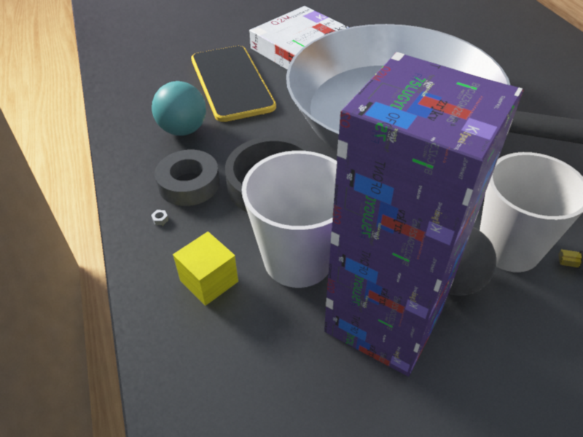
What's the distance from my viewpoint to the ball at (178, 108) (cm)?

53.3cm.

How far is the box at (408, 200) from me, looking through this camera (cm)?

26.9cm.

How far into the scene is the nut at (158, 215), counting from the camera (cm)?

48.9cm.

